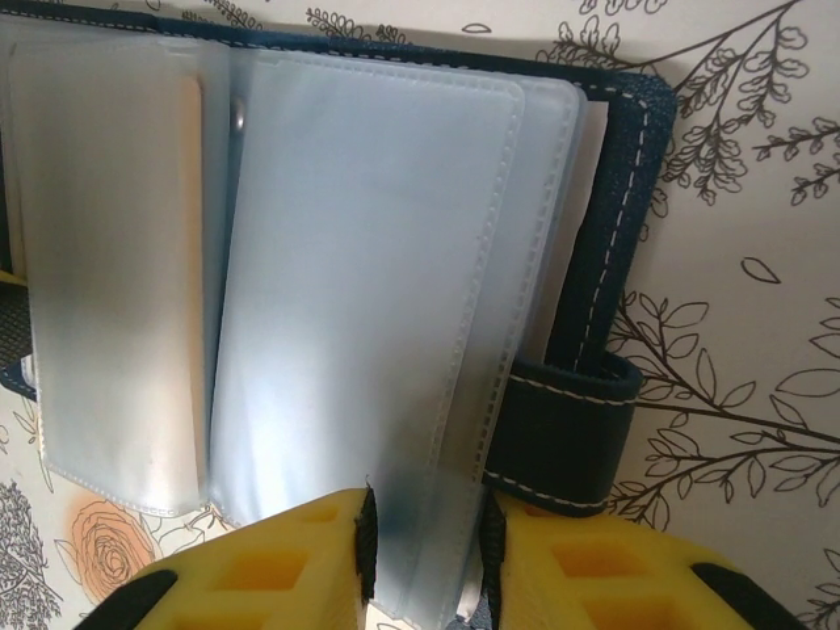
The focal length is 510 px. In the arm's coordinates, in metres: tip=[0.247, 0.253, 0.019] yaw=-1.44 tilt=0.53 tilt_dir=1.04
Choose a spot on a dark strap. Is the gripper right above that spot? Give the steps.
Dark strap: pixel (565, 420)
Going straight down, the gripper lands at: (430, 509)
Offset right in the picture ≈ 0.025 m
Offset up in the picture ≈ 0.023 m
Picture right, in the arm's axes = (cos(yaw), sin(yaw)) = (cos(-1.44), sin(-1.44)) = (0.130, -0.991)
Picture up, in the arm's axes = (-sin(yaw), cos(yaw)) = (0.991, 0.130)
Move = offset right × picture right + offset up × picture up = 0.025 × (0.130, -0.991) + 0.023 × (0.991, 0.130) = (0.026, -0.022) m
New position = tip + move = (0.247, 0.253) + (0.026, -0.022) = (0.273, 0.231) m
Distance to move = √(0.026² + (-0.022)²) = 0.034 m
Lined up (within 0.02 m)? 0.034 ≥ 0.02, so no
